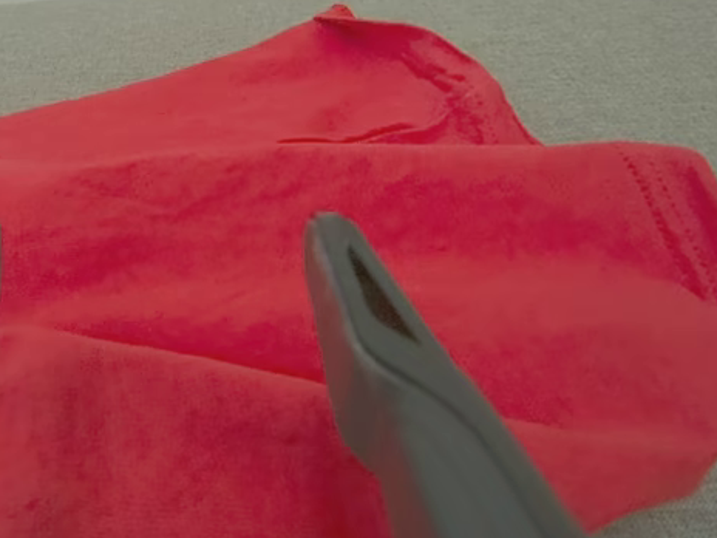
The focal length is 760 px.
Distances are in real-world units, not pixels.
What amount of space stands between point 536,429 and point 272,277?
7.0 cm

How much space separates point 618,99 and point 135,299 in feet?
0.716

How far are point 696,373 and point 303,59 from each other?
7.68 inches

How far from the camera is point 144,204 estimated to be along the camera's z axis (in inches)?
7.89

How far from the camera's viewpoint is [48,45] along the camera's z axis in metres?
0.356

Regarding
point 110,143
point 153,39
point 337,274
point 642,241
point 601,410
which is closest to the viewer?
point 337,274

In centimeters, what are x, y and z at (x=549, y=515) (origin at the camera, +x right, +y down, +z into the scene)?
(1.6, 2.1, 7.2)

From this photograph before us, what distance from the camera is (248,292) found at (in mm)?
191

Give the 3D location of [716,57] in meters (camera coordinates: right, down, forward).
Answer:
(0.147, -0.089, 0.351)

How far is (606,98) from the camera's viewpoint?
12.61 inches

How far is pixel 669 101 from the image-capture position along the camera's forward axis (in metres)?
0.320

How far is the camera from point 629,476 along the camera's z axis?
0.167 metres

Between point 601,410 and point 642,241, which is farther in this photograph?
point 642,241

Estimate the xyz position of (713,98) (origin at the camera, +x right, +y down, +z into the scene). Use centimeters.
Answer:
(13.3, -6.7, 32.3)

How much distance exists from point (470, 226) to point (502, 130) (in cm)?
7.3

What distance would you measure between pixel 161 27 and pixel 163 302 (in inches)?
9.35

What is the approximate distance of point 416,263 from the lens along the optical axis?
0.205 m

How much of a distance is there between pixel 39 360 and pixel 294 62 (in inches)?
7.91

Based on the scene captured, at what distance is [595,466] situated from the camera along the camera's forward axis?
0.543ft

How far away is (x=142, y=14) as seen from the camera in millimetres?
390

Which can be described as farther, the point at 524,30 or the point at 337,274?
the point at 524,30

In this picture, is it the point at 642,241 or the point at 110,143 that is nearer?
the point at 642,241

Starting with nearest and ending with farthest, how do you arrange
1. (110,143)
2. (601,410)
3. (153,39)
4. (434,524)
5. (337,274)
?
1. (434,524)
2. (337,274)
3. (601,410)
4. (110,143)
5. (153,39)
